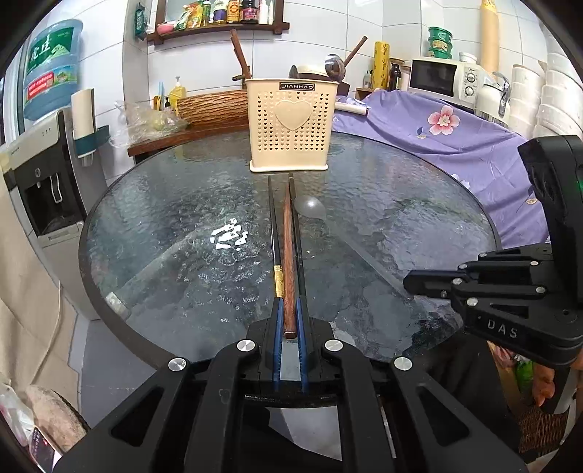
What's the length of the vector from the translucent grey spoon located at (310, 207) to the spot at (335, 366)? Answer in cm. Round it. 21
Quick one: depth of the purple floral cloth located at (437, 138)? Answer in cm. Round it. 72
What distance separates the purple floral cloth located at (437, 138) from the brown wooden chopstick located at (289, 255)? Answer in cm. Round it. 93
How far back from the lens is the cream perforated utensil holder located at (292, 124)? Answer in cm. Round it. 31
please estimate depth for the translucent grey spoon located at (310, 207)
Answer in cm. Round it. 26
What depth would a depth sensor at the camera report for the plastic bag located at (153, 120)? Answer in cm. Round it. 68
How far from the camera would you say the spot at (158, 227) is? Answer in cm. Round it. 23
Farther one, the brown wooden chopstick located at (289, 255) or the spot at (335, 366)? brown wooden chopstick located at (289, 255)
